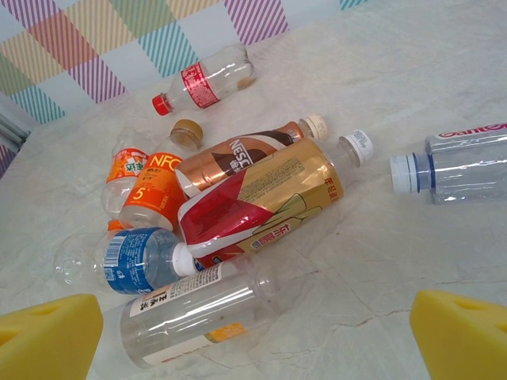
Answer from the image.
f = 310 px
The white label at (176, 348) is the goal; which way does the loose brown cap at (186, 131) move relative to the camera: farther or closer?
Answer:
closer
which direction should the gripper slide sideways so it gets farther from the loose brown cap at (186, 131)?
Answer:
right
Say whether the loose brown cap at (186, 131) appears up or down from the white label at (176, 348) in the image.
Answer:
up
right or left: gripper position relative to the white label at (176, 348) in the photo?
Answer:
right
